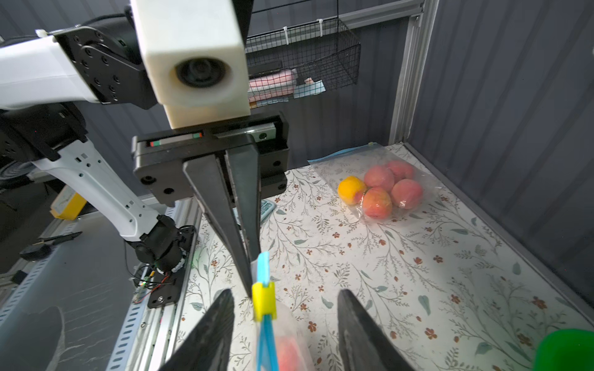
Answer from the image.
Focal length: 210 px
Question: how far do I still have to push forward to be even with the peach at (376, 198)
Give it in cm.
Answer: 36.1

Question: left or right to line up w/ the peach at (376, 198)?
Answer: right

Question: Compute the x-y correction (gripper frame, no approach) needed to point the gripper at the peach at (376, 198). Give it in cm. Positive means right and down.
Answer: 20.5, 16.4

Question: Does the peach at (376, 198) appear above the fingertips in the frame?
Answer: yes

